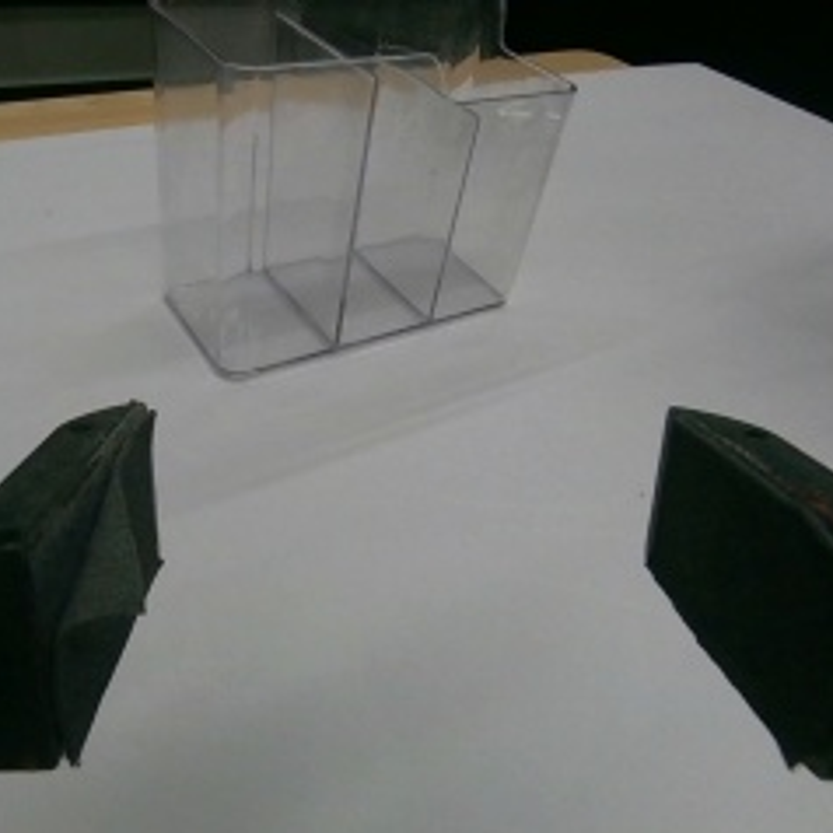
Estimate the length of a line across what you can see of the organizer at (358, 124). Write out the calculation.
Physical span ≈ 13.1 cm
Opposite edges: (162, 189), (540, 189)
Span in pixels = 540 − 162 = 378 px
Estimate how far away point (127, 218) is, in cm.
32.7
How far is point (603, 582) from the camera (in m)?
0.210
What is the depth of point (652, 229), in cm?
38.0
